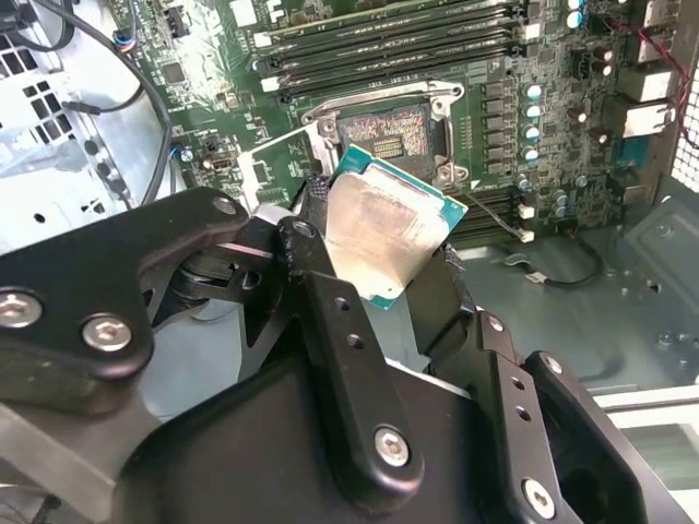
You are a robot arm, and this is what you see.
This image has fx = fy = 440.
* **the surface at <140, 39> distance to camera:** 0.253 m.
* **viewer distance to the surface at <554, 100>:** 0.268 m.
* **closer: the surface at <593, 50> or the surface at <141, 278>:** The surface at <141, 278>.
* **distant one of the surface at <585, 374>, the surface at <613, 251>:** The surface at <613, 251>.
* **the surface at <646, 100> depth (from camera):** 0.240 m.
* **the surface at <646, 100> distance from the surface at <554, 100>:** 0.049 m.
